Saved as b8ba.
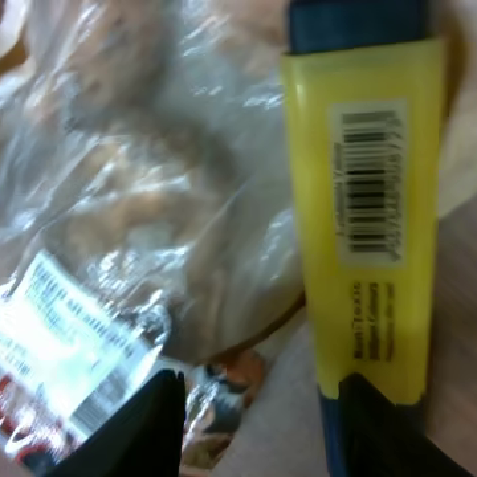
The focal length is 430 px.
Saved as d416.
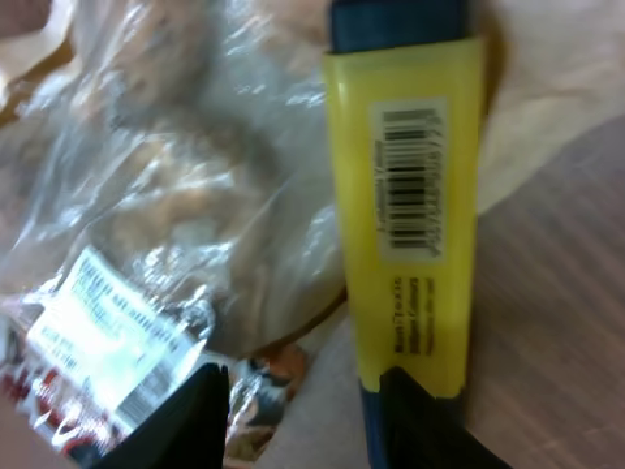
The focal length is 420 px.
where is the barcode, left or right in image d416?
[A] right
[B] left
[A]

